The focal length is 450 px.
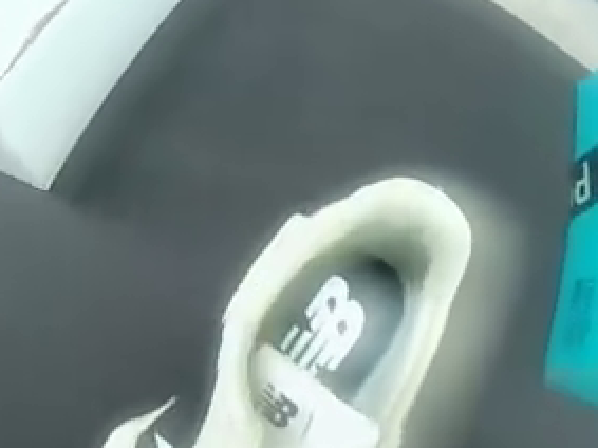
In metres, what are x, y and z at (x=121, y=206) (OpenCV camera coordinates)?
(-0.102, -0.013, 0.244)

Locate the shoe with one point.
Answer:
[334, 343]

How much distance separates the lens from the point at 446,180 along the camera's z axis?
293 millimetres

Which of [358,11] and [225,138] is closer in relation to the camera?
[225,138]

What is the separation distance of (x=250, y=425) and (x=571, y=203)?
308 millimetres

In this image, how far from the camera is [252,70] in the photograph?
11.33 inches

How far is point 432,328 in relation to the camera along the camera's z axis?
161 mm

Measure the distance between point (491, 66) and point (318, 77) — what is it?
158 mm

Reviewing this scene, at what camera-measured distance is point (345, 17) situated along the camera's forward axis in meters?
0.32

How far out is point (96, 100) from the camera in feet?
0.83

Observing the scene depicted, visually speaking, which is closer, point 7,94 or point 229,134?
point 7,94

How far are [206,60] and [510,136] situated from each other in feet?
0.76

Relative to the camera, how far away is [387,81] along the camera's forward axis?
307mm

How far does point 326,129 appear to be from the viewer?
0.28 metres

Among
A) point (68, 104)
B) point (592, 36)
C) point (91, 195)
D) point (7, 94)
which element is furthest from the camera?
point (592, 36)

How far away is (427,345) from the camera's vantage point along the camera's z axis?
162 millimetres

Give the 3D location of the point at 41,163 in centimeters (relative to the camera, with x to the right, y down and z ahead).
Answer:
(-14.2, -3.8, 21.9)

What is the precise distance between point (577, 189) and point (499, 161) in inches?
2.94
